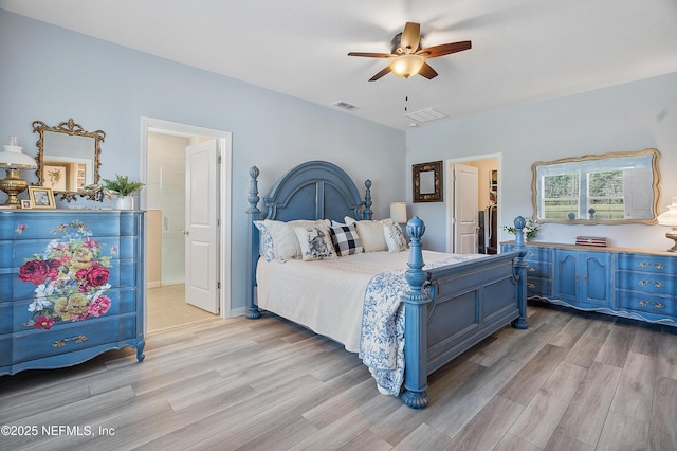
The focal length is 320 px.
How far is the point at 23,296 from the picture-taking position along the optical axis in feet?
7.31

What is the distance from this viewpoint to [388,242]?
4.13 meters

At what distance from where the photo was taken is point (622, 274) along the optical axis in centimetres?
358

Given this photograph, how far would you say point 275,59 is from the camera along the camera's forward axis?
10.8 feet

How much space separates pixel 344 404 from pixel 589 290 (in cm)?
339

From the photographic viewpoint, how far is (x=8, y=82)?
2.53 metres

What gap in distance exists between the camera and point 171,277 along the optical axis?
18.2 ft

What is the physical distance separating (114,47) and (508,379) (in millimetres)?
4365

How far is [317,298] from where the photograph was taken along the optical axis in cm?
283

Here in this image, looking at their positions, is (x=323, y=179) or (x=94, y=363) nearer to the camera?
(x=94, y=363)

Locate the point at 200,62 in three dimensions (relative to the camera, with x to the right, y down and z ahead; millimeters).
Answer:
(-1439, -1692, 3381)

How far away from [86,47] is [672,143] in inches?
238

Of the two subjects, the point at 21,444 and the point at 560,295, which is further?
the point at 560,295

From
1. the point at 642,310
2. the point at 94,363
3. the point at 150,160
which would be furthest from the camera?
the point at 150,160

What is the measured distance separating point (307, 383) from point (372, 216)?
336cm

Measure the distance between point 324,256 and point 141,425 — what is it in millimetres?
2009

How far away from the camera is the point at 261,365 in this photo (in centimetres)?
261

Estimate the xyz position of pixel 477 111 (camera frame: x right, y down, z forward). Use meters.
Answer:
(2.10, -1.72, 4.91)

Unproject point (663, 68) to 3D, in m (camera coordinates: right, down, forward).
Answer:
(3.48, -1.68, 3.47)

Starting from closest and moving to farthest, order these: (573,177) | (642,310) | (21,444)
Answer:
(21,444) → (642,310) → (573,177)

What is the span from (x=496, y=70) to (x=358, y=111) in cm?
200

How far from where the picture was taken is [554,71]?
11.5 feet
